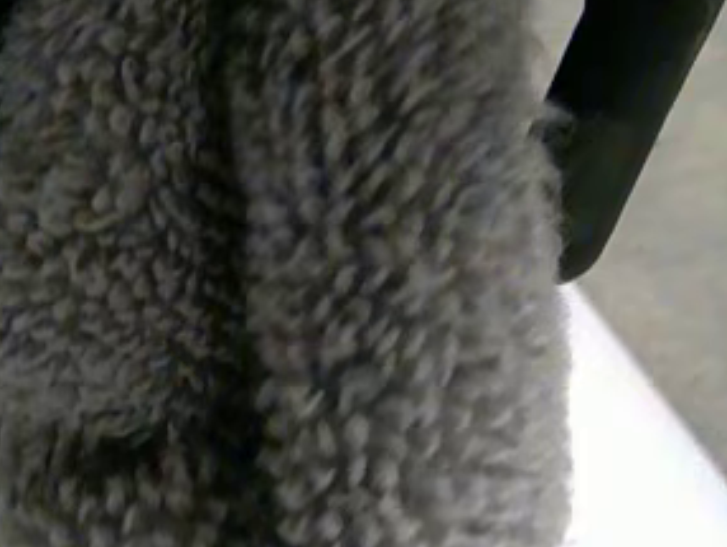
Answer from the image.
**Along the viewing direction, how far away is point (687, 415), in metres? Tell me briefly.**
The distance between the lens and point (687, 415) is 0.659 metres.

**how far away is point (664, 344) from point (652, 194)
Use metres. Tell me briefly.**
The 3D distance between point (652, 194) and point (664, 344) comes to 0.103 metres.

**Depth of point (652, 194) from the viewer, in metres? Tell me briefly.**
The estimated depth of point (652, 194) from the camera is 0.704 metres.

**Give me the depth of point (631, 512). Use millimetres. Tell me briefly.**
The distance from the camera to point (631, 512) is 388 millimetres.

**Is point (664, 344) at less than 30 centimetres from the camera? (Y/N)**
N

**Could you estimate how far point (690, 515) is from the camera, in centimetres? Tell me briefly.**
The distance from the camera to point (690, 515) is 46.8 centimetres.

